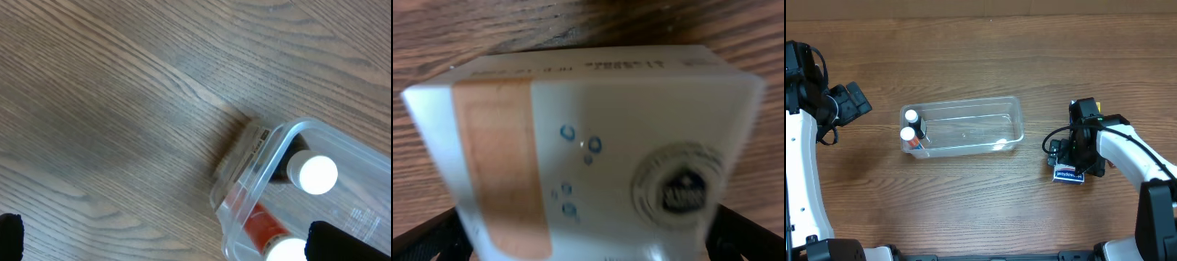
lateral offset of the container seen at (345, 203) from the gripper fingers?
right: 0.217 m
